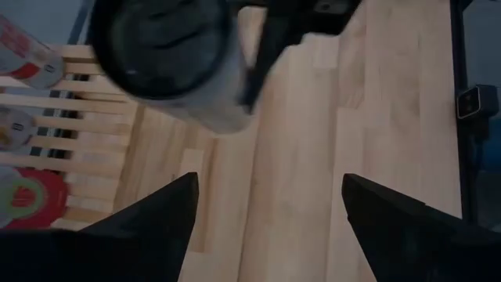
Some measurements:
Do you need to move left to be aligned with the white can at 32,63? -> yes
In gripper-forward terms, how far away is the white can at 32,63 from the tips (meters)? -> approx. 0.226 m
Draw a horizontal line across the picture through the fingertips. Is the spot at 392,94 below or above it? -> above
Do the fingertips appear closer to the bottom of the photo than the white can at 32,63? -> yes
